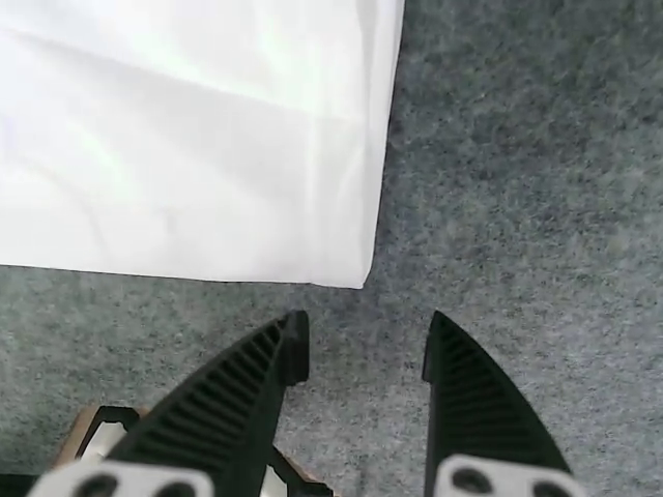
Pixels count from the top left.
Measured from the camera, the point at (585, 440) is 22.4 centimeters away.
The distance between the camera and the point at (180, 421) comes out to 8.8 centimeters.
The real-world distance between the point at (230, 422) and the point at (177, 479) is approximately 1.9 centimeters.
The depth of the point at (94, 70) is 15.5 centimeters.
